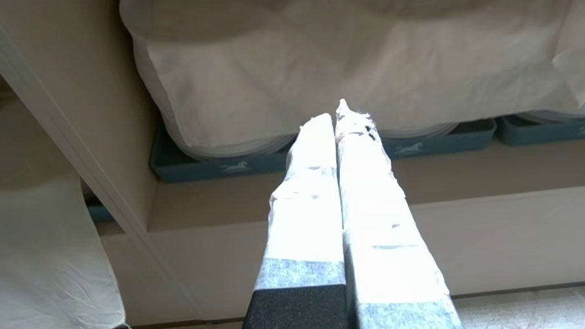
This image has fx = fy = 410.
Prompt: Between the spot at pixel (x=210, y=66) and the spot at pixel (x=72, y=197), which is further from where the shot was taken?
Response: The spot at pixel (x=72, y=197)

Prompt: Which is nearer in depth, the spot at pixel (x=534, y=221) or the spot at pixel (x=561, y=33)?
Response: The spot at pixel (x=561, y=33)

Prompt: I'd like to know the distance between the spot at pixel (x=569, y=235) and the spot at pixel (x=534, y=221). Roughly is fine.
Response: About 4 in

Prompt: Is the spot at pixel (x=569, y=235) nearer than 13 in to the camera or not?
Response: Nope

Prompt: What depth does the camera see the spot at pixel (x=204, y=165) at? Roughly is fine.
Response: About 25 in

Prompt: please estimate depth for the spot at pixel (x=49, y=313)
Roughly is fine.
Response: About 25 in

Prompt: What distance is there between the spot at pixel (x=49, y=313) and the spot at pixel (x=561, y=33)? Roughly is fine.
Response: About 32 in

